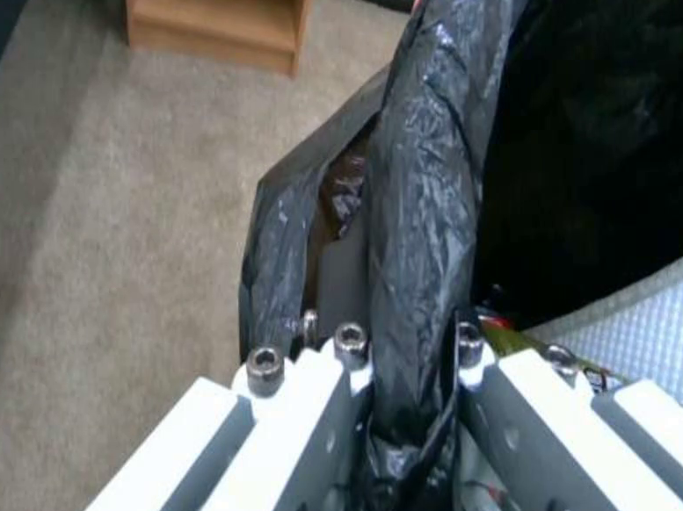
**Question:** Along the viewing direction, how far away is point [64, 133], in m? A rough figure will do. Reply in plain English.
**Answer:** From the viewpoint of this photo, point [64, 133] is 0.78 m away.

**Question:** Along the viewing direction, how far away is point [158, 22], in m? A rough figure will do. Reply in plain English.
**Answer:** From the viewpoint of this photo, point [158, 22] is 0.94 m away.

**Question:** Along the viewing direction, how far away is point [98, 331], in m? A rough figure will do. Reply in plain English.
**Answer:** From the viewpoint of this photo, point [98, 331] is 0.65 m away.

